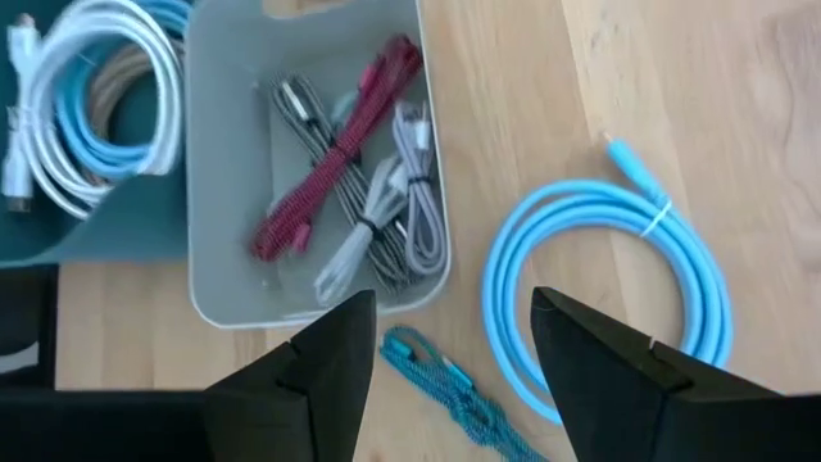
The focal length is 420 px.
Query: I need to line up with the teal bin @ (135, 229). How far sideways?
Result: 6.8 inches to the left.
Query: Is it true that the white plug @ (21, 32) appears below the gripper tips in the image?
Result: No.
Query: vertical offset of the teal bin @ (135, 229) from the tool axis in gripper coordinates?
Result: 1.0 inches down.
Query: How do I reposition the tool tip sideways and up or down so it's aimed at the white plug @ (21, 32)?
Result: 11.5 inches to the left, 3.4 inches up.
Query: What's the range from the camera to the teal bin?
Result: Roughly 9.5 inches.
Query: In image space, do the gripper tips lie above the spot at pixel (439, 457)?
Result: Yes.
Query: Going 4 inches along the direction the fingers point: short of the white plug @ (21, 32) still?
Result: Yes.
